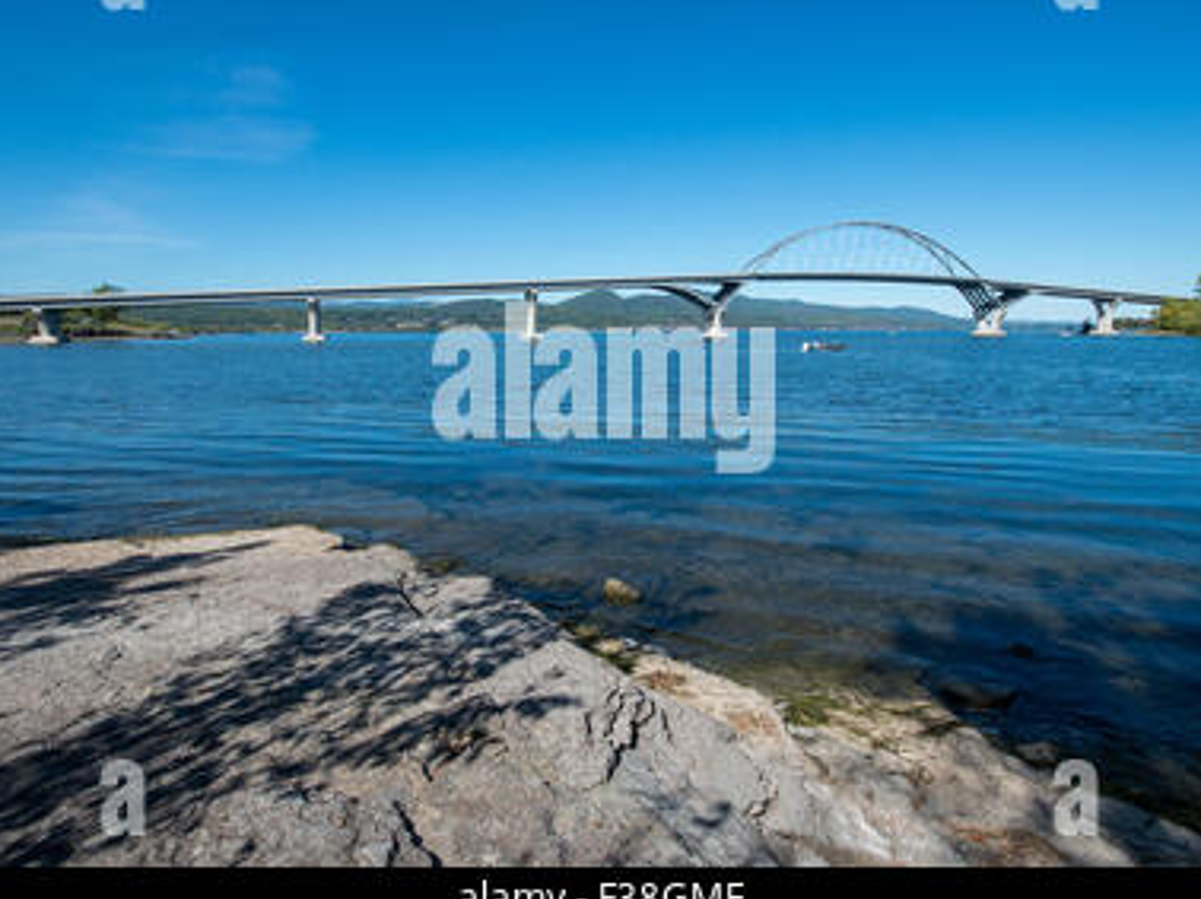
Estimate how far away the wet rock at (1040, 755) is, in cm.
574.2
